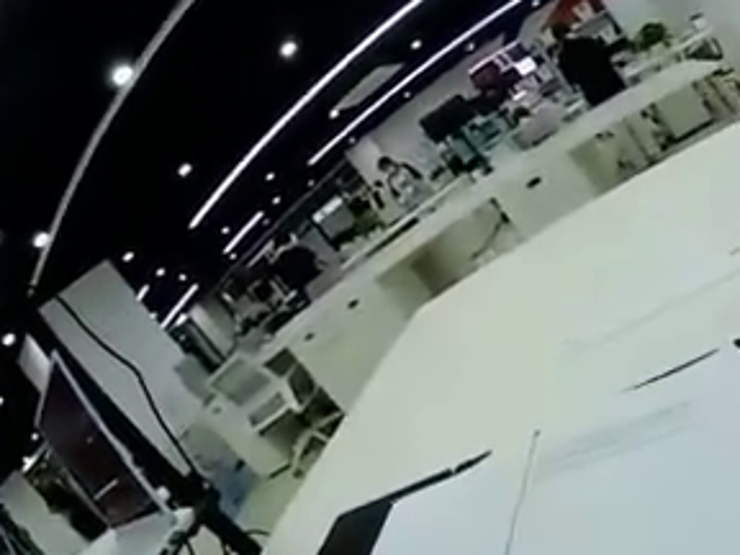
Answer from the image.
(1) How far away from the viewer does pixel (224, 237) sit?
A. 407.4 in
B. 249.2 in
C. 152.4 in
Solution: B. 249.2 in
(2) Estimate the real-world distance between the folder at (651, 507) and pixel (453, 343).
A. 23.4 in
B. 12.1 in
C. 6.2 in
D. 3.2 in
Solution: A. 23.4 in
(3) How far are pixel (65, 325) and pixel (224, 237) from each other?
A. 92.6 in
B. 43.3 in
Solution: A. 92.6 in
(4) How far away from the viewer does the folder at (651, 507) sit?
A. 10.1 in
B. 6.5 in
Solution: A. 10.1 in
